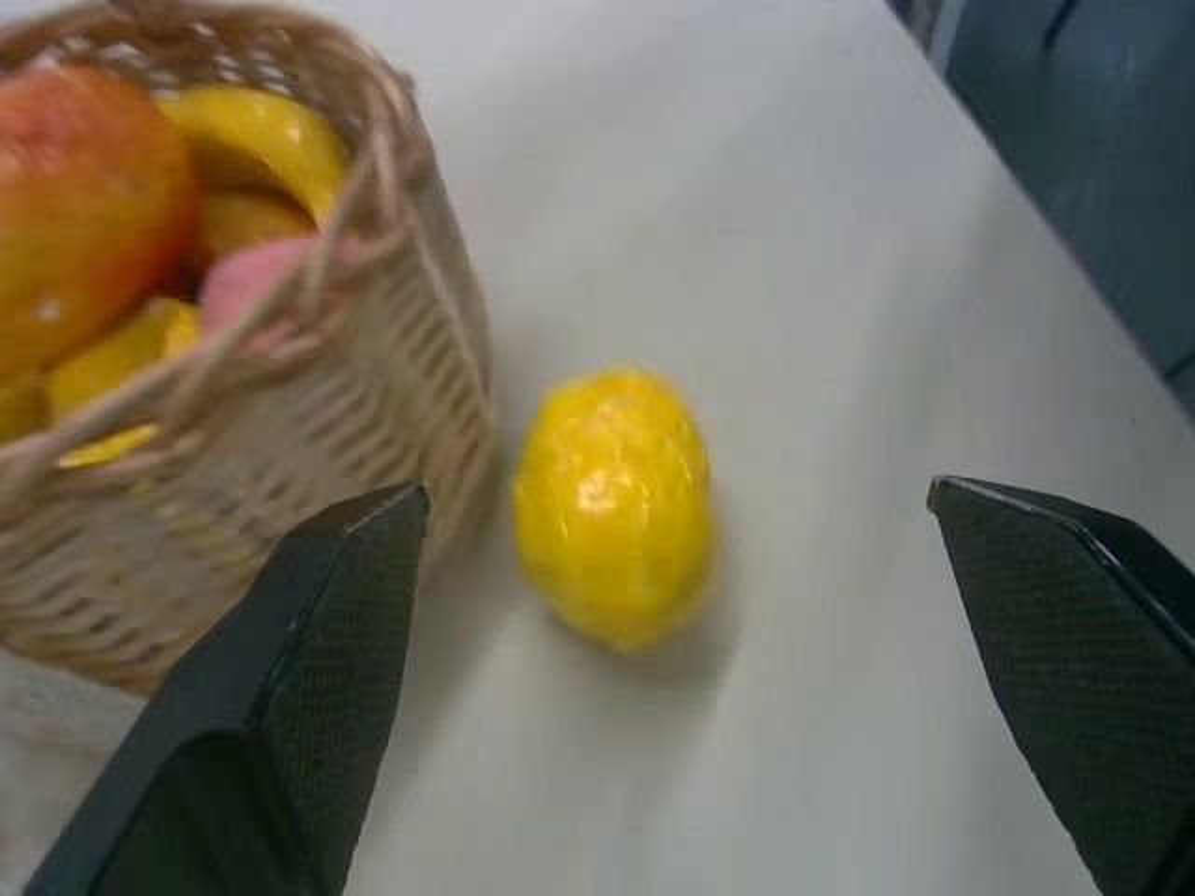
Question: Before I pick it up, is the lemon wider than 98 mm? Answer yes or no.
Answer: no

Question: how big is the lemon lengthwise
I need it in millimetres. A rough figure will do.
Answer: 73

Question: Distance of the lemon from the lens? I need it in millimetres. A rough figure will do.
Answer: 172

